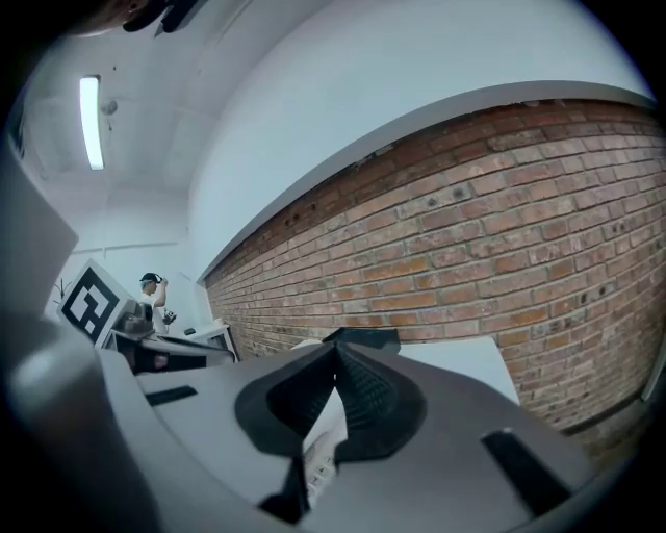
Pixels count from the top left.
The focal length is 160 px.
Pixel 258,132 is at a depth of 686 millimetres.
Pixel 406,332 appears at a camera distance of 508 millimetres.
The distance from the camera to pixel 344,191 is 592 millimetres.
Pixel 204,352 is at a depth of 117 millimetres.
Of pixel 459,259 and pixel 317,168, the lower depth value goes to pixel 459,259.
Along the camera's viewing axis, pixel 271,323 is 1001 millimetres out.
